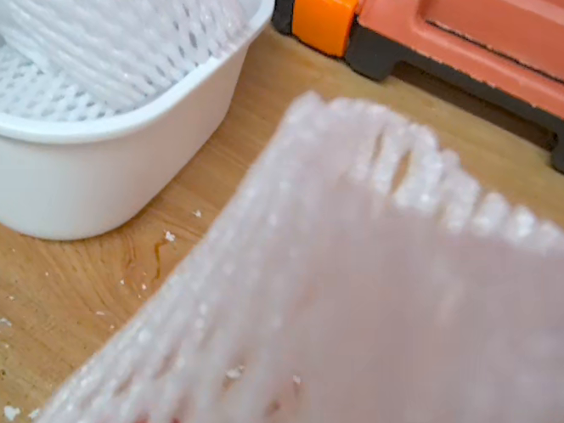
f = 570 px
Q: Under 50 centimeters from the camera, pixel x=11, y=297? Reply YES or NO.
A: YES
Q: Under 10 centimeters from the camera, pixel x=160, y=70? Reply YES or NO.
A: NO
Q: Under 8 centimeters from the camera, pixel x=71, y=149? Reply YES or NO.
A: NO
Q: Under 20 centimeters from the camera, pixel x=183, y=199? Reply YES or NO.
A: NO
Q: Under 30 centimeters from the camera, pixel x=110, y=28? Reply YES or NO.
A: YES
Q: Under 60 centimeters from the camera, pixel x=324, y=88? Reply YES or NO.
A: YES
